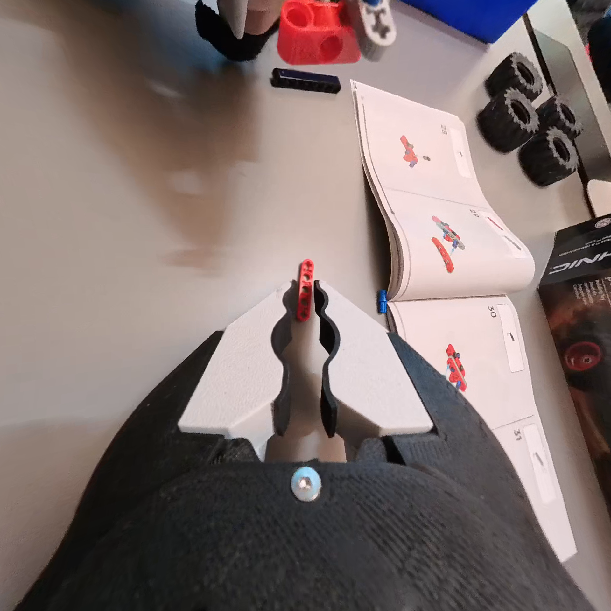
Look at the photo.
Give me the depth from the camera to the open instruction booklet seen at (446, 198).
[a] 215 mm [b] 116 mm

a

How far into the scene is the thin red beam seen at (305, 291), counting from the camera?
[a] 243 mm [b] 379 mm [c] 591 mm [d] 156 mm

d

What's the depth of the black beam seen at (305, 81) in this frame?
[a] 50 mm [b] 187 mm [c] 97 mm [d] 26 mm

b

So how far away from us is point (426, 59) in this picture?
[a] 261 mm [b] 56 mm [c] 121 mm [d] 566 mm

a

